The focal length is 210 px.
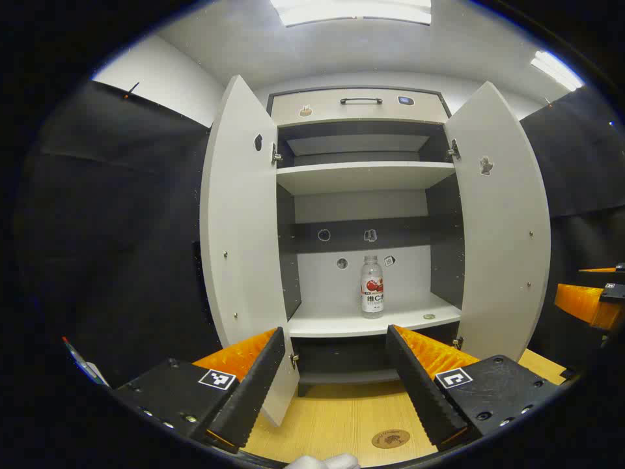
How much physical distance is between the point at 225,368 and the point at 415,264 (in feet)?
2.38

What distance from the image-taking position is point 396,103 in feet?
1.39

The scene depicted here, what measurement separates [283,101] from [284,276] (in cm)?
54.4

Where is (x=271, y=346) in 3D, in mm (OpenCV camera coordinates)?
(-31, 87, 126)

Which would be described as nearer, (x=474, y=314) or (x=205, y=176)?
(x=205, y=176)

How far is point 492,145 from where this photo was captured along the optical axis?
0.829 feet

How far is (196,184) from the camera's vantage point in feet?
3.12

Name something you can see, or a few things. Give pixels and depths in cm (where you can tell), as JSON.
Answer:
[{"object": "round brown coaster", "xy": [390, 438]}, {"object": "wooden tabletop", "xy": [336, 417]}, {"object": "clear bottle", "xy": [372, 286]}, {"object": "dark handle", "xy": [344, 101], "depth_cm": 43.8}, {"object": "open cabinet", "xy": [362, 176], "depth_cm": 51.4}]

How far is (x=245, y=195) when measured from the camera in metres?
0.32

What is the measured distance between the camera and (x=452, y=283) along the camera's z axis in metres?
0.49

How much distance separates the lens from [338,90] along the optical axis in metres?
0.45

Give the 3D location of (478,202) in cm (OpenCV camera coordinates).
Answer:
(35.0, -8.1, 34.4)

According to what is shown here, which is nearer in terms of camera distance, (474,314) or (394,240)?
(474,314)

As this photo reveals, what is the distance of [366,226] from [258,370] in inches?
25.80

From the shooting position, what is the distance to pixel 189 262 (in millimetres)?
903

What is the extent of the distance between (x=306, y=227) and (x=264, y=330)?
45.5cm

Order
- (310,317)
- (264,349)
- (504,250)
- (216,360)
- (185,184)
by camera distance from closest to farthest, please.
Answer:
(216,360) → (264,349) → (504,250) → (310,317) → (185,184)

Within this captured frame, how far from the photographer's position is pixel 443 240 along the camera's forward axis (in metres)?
0.55
